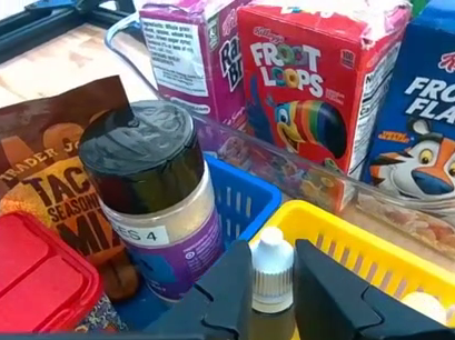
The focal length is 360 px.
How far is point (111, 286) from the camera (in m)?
0.20
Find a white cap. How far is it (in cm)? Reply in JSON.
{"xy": [271, 251], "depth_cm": 10.0}
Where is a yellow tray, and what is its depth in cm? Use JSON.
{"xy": [393, 268], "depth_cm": 15.9}
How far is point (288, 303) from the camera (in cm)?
10.5
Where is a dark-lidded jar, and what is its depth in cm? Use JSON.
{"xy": [140, 155], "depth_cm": 12.6}
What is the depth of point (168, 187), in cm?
13.0
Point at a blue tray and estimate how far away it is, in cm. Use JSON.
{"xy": [247, 196], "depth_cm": 19.5}
